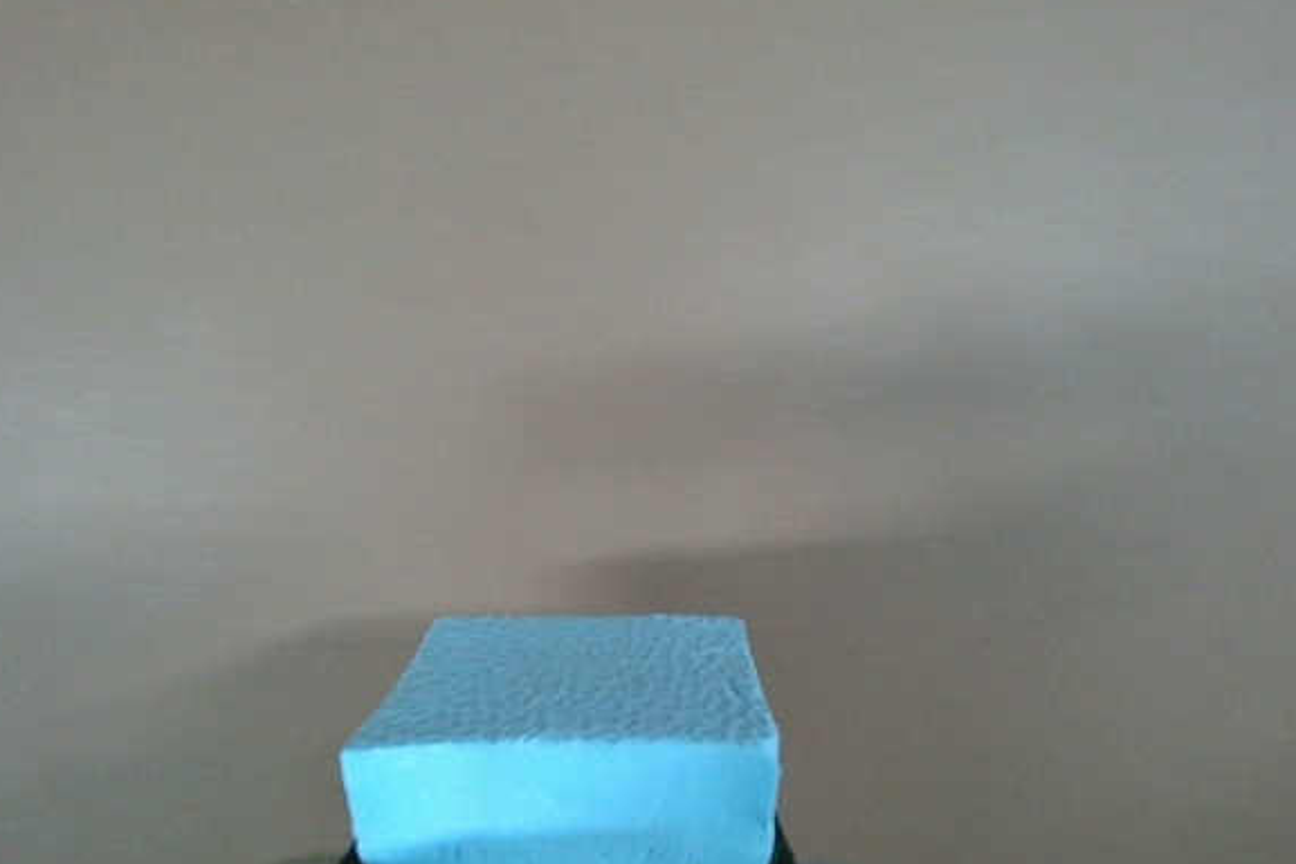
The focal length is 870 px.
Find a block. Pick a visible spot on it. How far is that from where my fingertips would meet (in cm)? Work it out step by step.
Where the fingertips would meet: pixel (583, 850), depth ≈ 16.4 cm
Block: pixel (564, 779), depth ≈ 10.8 cm
Ahead = object depth − fingertip depth = 10.8 − 16.4 = -5.6 cm
Right of the fingertips ≈ 0.1 cm
Down from the fingertips ≈ -3.0 cm
Straight-line distance = √(ahead² + right² + down²) = √((-5.6)² + 0.1² + (-3.0)²) = 6.4 cm
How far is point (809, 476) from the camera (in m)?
0.252
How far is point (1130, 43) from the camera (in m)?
0.254
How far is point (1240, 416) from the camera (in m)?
0.270
